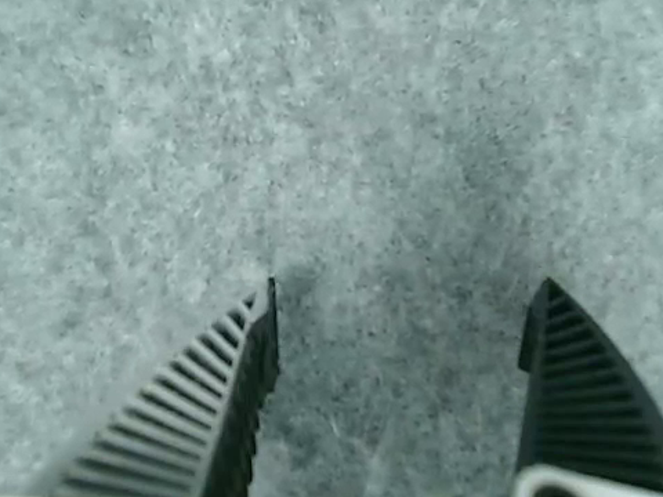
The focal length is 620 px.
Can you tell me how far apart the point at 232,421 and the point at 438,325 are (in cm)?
6.5

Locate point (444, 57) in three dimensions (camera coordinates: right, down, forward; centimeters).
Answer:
(2.5, -4.3, 13.8)

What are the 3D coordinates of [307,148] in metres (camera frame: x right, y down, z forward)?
(-0.005, -0.022, 0.134)

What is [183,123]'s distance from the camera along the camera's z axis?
127 millimetres

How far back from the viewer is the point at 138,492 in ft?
0.26

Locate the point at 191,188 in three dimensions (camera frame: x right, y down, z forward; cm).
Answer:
(-2.9, -1.2, 12.9)

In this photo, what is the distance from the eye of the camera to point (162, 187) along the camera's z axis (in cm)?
12.8

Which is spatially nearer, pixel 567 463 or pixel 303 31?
pixel 567 463

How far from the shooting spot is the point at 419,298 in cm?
14.4

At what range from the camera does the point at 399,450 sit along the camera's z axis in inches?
5.80

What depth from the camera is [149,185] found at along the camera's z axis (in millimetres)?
127

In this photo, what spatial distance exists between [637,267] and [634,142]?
0.03 metres

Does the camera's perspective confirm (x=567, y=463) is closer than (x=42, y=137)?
Yes

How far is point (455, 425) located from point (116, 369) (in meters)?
0.08

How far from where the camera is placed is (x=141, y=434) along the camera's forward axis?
0.295 feet

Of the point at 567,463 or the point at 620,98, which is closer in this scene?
the point at 567,463

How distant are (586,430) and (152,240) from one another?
8.7 cm

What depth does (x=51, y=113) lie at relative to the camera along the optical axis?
4.77 inches

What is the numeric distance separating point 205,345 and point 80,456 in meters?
0.03

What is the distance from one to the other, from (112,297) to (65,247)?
1.3 cm

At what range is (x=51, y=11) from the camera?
0.390 feet
